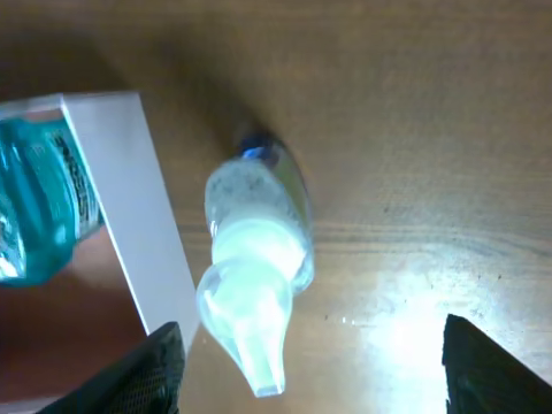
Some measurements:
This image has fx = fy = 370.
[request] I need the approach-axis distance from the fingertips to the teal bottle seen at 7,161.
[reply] 0.075 meters
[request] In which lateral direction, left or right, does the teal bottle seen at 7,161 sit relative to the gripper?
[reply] left
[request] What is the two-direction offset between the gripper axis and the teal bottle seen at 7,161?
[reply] left 0.122 meters / up 0.024 meters
